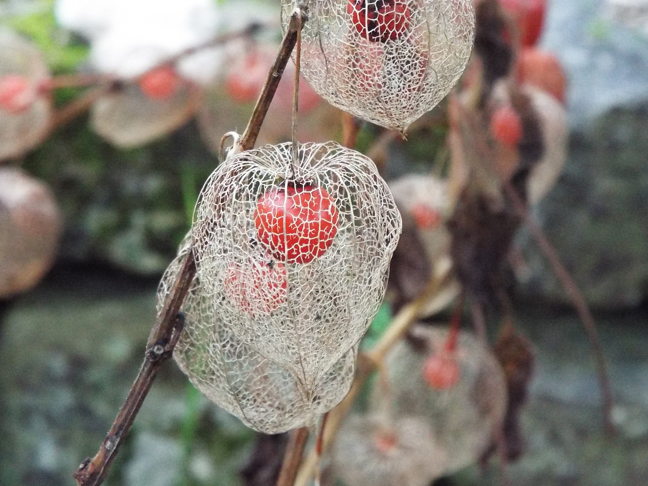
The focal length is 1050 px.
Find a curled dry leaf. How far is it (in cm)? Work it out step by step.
Position in the image: (485, 187)
Endpoints: (478, 299), (502, 81)
Apparent span = √((502 - 478)² + (299 - 81)²) = 219 px
True span ≈ 5.8 cm
Distance = focal length · true span / apparent span = 1050 · 5.8 / 219 = 27.8 cm
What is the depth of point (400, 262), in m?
0.28
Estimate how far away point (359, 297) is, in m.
0.17
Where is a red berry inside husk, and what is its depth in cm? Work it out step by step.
Position in the image: (296, 223)
Endpoints: (254, 224), (337, 221)
Apparent span = √((337 - 254)² + (224 - 221)²) = 83 px
True span ≈ 1.4 cm
Distance = focal length · true span / apparent span = 1050 · 1.4 / 83 = 17.7 cm
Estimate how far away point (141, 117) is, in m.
0.36
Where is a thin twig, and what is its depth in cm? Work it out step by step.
Position in the image: (576, 304)
Endpoints: (509, 183), (613, 434)
Apparent span = √((613 - 509)² + (434 - 183)²) = 272 px
True span ≈ 6.9 cm
Distance = focal length · true span / apparent span = 1050 · 6.9 / 272 = 26.6 cm
